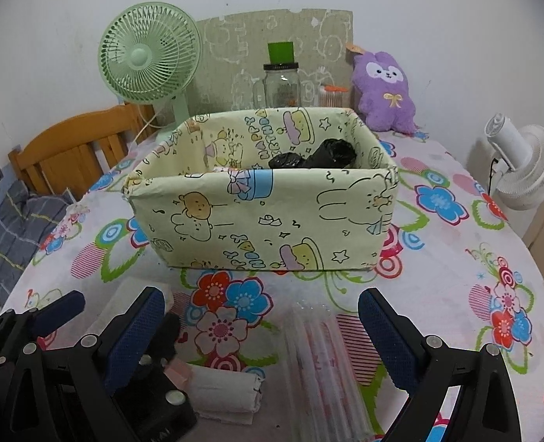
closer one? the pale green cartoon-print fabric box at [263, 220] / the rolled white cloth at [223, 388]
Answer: The rolled white cloth.
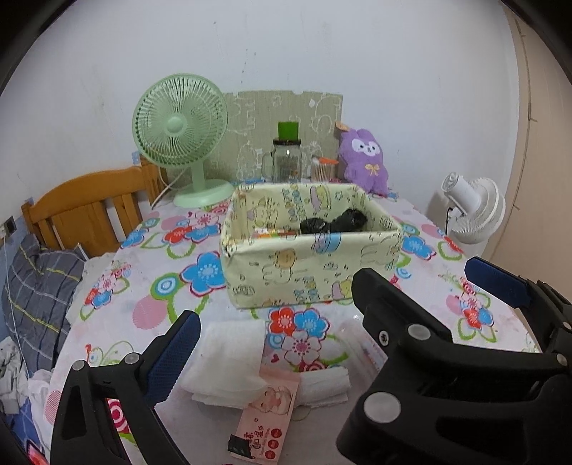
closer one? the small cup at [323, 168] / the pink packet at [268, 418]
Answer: The pink packet.
